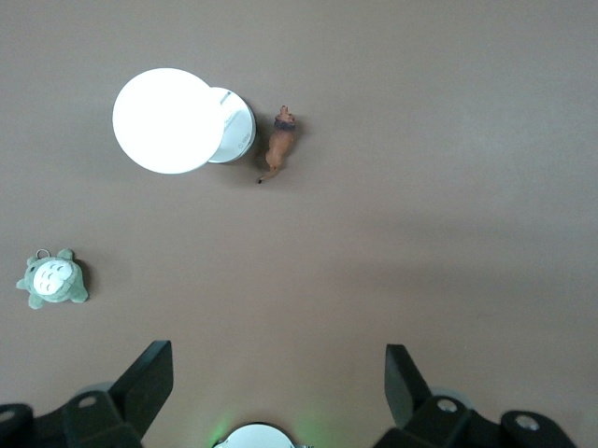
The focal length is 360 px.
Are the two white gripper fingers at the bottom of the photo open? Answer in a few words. They're open, but black, not white.
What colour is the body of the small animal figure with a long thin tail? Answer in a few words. Reddish brown
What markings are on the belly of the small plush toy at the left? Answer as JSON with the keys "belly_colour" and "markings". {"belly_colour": "white", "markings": "small curved marks"}
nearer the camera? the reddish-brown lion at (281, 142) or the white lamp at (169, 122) The white lamp
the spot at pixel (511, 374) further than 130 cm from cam Nope
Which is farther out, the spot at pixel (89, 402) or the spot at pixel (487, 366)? The spot at pixel (487, 366)
